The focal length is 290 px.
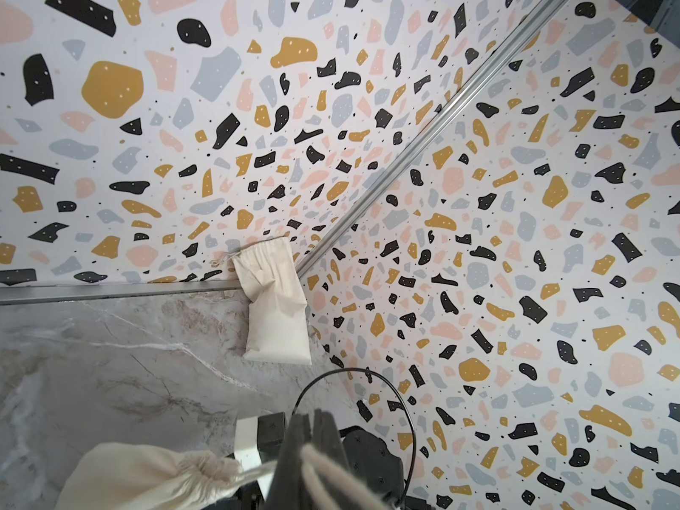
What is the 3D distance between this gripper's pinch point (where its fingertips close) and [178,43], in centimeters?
38.7

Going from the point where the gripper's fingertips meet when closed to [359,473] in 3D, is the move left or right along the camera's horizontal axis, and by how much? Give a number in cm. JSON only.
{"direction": "right", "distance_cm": 2.6}

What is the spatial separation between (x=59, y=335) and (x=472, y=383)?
836 millimetres

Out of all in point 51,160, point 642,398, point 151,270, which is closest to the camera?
point 51,160

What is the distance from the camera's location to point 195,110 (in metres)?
0.372

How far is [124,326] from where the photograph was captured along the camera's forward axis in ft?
1.510

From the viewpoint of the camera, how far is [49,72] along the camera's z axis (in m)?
0.256

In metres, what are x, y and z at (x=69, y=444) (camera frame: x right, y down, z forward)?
(-0.345, 0.226, 0.324)

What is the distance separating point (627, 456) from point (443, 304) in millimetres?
421

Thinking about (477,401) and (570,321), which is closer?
(570,321)

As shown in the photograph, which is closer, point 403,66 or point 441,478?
point 403,66

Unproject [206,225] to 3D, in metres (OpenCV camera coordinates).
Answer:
(-0.265, -0.053, 0.541)

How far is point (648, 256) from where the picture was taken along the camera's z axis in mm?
603

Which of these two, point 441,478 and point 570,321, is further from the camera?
point 441,478

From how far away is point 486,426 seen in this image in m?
0.709

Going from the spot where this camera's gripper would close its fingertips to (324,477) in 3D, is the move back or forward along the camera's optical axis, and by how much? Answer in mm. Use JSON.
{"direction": "back", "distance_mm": 30}

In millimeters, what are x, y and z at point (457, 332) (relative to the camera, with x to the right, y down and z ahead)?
(290, 184, 742)

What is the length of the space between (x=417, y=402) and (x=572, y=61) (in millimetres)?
806

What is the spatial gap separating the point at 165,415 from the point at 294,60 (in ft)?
1.777

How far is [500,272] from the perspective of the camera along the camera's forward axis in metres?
0.706

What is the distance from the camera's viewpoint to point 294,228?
754mm

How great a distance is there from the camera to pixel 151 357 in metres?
0.462

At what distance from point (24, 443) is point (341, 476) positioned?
471 mm

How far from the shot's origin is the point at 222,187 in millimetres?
495

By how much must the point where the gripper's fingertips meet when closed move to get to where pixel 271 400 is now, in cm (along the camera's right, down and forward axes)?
(-14.0, 23.8, 49.8)

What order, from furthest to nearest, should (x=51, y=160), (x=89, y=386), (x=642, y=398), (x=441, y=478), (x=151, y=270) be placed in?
(x=441, y=478), (x=642, y=398), (x=151, y=270), (x=89, y=386), (x=51, y=160)

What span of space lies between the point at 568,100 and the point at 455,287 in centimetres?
43.2
